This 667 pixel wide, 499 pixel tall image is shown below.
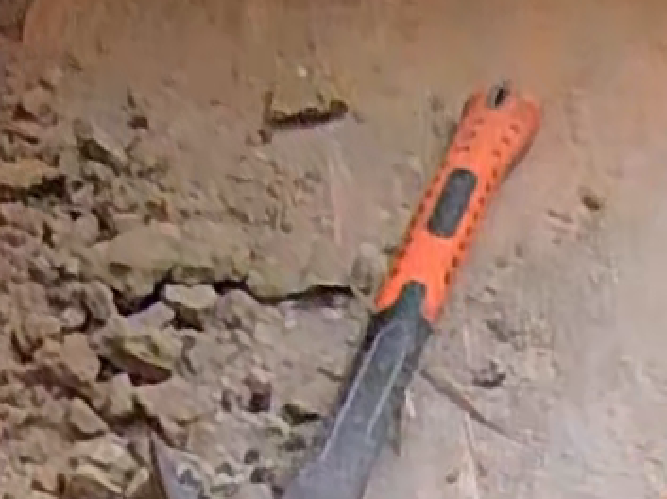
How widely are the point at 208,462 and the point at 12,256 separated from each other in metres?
0.130

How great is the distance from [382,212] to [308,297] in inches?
2.76

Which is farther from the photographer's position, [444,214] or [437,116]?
[437,116]

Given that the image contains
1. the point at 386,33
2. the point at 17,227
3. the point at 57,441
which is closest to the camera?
the point at 57,441

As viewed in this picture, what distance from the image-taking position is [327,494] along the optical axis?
46.1 cm

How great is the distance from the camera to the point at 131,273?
1.720 ft

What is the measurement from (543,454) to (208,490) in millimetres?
138

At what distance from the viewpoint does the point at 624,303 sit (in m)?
0.566

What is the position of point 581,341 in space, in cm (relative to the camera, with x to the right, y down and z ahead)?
(10.8, 4.0, 54.9)

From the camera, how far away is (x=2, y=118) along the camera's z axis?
0.611 meters

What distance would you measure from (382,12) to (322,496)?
332 millimetres

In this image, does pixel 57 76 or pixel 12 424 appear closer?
pixel 12 424

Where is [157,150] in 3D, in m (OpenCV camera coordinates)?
(-0.085, -0.048, 0.607)

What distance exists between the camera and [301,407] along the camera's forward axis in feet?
1.662

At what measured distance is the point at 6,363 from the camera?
502 millimetres

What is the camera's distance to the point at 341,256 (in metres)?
0.566

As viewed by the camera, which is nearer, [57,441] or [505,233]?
[57,441]

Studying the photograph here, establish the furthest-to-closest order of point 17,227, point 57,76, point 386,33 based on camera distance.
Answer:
point 386,33
point 57,76
point 17,227

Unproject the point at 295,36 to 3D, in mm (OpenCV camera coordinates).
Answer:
(-21, -117, 691)

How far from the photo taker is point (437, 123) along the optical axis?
0.646m

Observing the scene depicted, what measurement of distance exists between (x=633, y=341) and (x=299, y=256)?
0.152 metres

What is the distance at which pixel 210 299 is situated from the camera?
0.535 metres

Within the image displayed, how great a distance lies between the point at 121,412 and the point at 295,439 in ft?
0.229
